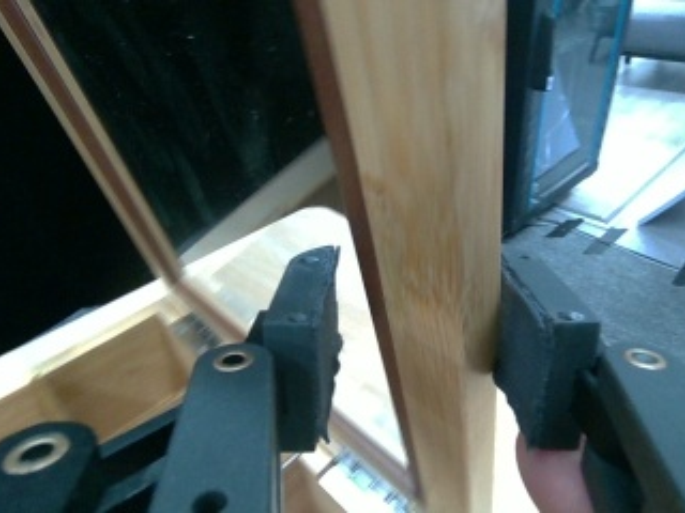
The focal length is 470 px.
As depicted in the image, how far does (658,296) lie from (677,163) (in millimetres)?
911

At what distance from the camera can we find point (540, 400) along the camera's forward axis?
75mm

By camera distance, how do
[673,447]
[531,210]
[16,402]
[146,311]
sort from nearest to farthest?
[673,447] < [16,402] < [146,311] < [531,210]

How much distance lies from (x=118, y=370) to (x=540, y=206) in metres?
1.588

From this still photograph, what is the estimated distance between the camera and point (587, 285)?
1322 millimetres

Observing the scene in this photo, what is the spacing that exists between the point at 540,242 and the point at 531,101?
0.496 m

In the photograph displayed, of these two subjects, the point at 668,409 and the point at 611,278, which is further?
the point at 611,278

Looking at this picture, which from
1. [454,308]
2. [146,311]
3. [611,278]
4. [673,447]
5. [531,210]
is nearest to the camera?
[673,447]

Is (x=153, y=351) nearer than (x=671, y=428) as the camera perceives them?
No

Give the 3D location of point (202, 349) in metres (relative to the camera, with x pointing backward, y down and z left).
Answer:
(-0.260, 0.051, 0.076)

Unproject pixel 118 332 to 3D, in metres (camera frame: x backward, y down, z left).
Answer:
(-0.280, 0.044, 0.130)

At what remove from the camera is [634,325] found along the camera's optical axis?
1.175 meters

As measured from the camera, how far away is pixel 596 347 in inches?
2.80

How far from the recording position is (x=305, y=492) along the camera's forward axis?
0.662 feet

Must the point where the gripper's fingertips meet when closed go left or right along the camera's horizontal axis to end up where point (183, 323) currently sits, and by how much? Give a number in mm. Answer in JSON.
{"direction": "left", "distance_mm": 109}

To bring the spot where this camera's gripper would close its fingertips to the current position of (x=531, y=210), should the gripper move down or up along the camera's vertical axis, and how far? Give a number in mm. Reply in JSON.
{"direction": "up", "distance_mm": 167}

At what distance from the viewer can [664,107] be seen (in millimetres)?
2296

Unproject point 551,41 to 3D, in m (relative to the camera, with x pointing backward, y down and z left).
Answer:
(-1.172, -0.562, -0.544)

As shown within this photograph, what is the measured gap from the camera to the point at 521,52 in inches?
45.22

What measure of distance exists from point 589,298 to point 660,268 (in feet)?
0.906

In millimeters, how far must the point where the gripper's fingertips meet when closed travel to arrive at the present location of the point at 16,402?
246

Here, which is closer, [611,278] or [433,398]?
[433,398]

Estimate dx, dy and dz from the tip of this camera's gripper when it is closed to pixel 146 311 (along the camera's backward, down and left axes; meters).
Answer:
(-0.180, 0.027, 0.135)

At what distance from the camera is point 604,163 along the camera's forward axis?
190.2cm

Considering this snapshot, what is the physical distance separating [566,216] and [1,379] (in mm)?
1661

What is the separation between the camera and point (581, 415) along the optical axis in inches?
2.84

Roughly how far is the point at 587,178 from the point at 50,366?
195.9cm
